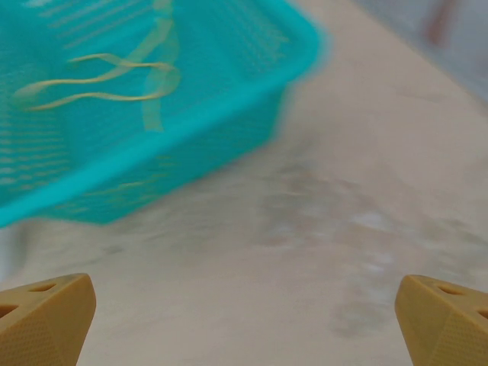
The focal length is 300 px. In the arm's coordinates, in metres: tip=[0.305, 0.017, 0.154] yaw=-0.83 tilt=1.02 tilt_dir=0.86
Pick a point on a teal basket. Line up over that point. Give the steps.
Teal basket: at (92, 137)
Where the gripper would land: (282, 329)
Error right in the image ≈ -0.198 m
Error up in the image ≈ 0.193 m
Image right, in the arm's axes = (cos(yaw), sin(yaw)) = (cos(-0.83), sin(-0.83)) = (0.675, -0.738)
Image up, in the arm's axes = (-sin(yaw), cos(yaw)) = (0.738, 0.675)
Move = error right · image right + error up · image up = -0.198 · (0.675, -0.738) + 0.193 · (0.738, 0.675) = (0.009, 0.276) m
New position = tip + move = (0.305, 0.017) + (0.009, 0.276) = (0.314, 0.293) m
Length of the move = √(0.009² + 0.276²) = 0.276 m
Already lined up (within 0.02 m)? 0.276 ≥ 0.02, so no
